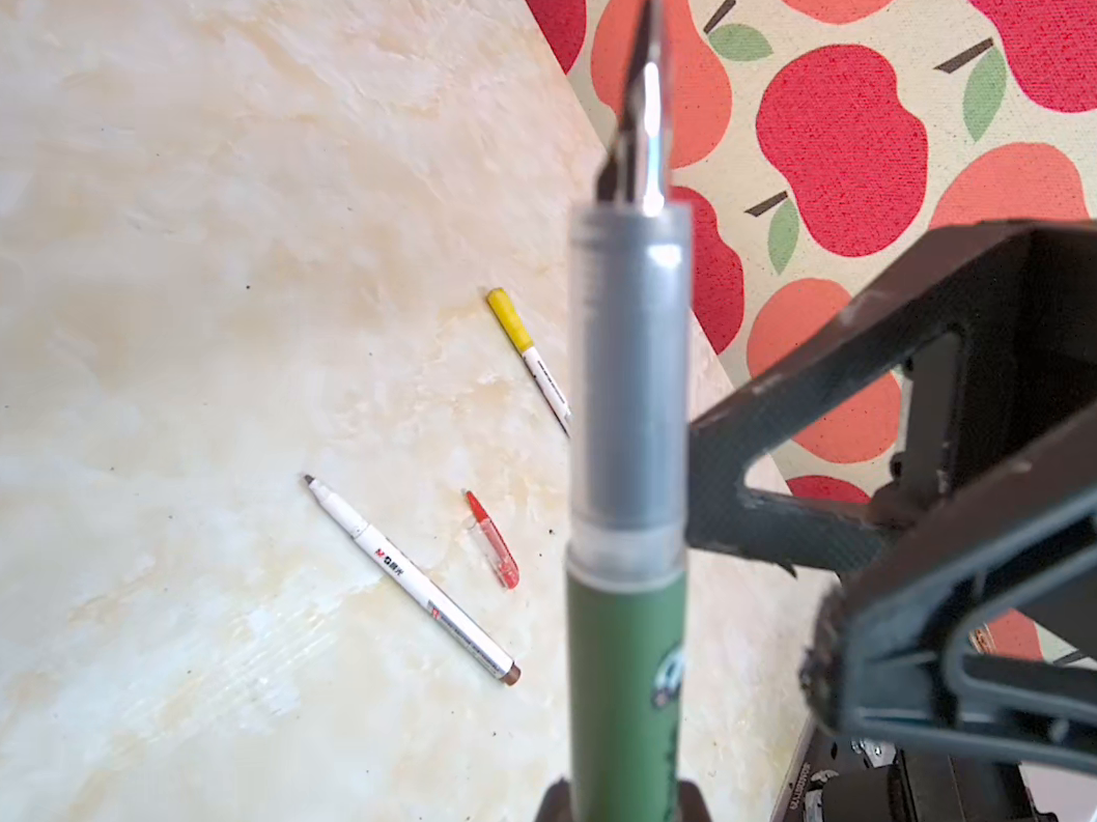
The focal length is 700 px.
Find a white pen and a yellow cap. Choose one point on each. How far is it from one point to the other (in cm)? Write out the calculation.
White pen: at (366, 536), depth ≈ 30.8 cm
Yellow cap: at (498, 298), depth ≈ 44.8 cm
Gap across the image ≈ 12.5 cm
Depth gap = 44.8 - 30.8 = 14.0 cm
Distance = √(gap across the image² + depth gap²) = √(12.5² + 14.0²) = 18.8 cm
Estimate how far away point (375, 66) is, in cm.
46.9
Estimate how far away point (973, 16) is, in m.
0.592
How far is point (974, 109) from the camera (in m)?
0.607
